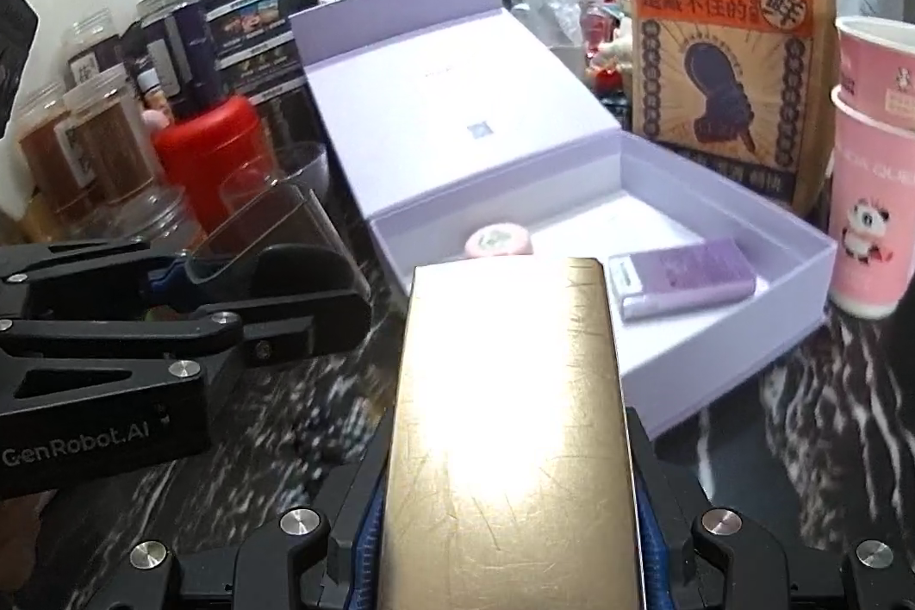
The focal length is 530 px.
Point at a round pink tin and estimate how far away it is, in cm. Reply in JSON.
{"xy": [496, 240], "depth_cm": 38.3}
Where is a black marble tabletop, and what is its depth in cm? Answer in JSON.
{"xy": [315, 424], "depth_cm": 30.1}
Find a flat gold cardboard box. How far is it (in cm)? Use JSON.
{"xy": [513, 510], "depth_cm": 8.5}
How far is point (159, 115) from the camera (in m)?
0.416
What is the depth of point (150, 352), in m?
0.100
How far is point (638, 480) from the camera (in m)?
0.093
